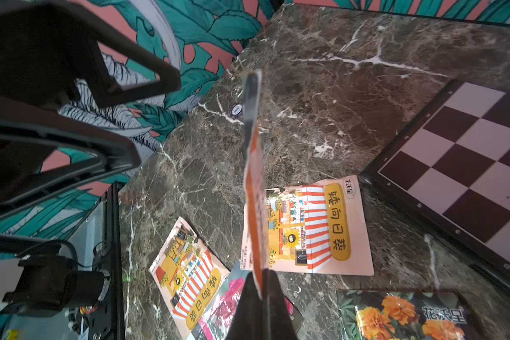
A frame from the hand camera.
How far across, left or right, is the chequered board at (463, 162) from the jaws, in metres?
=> About 0.191 metres to the right.
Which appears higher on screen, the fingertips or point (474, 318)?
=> In the frame, the fingertips appear higher than point (474, 318).
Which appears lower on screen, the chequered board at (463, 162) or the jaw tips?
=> The jaw tips are lower in the camera image.
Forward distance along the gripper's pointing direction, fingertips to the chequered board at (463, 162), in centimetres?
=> Approx. 10.6 centimetres.
